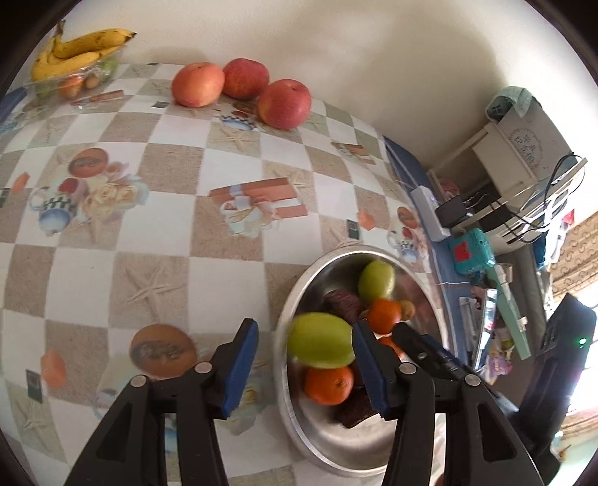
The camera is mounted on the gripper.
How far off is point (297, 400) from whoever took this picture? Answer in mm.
166 millimetres.

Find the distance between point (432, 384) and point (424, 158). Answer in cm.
70.2 centimetres.

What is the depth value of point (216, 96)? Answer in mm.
233 millimetres.

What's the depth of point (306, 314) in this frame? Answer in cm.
18.3 centimetres.

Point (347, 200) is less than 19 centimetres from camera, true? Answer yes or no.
No.

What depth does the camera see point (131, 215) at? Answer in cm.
15.5 centimetres.

